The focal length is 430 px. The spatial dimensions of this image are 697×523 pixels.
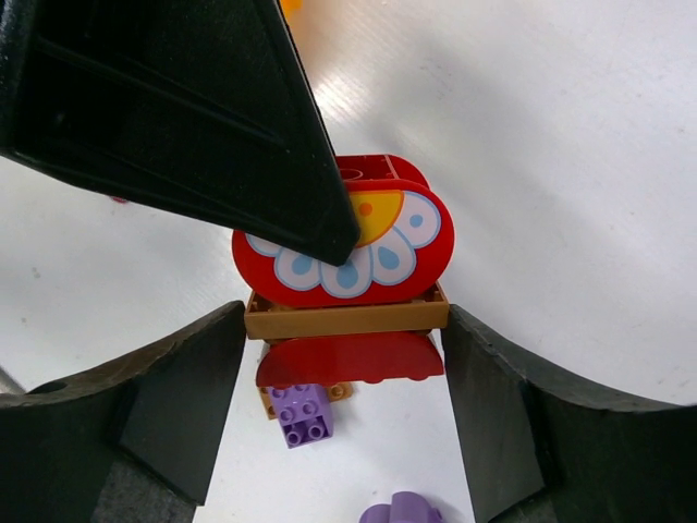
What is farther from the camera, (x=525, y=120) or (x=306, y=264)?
(x=525, y=120)

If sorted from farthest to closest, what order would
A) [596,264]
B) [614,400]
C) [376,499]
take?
[376,499]
[596,264]
[614,400]

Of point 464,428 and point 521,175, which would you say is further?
point 521,175

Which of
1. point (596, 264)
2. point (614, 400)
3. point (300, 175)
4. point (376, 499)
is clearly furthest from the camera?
point (376, 499)

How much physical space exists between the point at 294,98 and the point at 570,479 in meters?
0.088

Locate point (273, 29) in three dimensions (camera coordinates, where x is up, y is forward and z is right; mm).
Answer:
(47, 87, -17)

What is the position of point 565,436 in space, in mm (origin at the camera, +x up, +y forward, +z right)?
(-25, 60, 30)

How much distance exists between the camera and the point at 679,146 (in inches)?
10.33

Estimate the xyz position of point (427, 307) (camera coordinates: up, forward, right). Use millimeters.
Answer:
(-15, 130, 22)

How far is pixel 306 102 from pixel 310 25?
9.17 inches

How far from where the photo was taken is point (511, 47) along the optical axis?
0.273m

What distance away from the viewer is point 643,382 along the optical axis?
27.4 cm

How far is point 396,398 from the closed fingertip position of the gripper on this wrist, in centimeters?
17.2

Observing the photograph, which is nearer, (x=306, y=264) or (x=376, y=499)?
(x=306, y=264)

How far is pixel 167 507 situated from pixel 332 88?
0.864 ft

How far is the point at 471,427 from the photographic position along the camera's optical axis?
11.0 centimetres

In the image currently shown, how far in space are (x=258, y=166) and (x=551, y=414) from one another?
0.078 metres

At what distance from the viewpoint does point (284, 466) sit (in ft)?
1.031

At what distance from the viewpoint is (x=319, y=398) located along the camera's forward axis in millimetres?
280

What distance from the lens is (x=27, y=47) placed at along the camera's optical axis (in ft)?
0.236

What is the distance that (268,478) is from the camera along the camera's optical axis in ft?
1.038

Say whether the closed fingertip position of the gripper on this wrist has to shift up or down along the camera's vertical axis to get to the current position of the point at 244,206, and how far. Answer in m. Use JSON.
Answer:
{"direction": "up", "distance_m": 0.031}

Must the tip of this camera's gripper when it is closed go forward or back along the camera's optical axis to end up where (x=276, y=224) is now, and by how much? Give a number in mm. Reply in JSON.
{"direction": "back", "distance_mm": 42}

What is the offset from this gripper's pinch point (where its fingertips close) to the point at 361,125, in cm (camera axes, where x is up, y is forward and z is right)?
(10.9, 14.1, 0.8)

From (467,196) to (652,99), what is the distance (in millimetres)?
127

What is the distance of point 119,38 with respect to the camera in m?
0.084
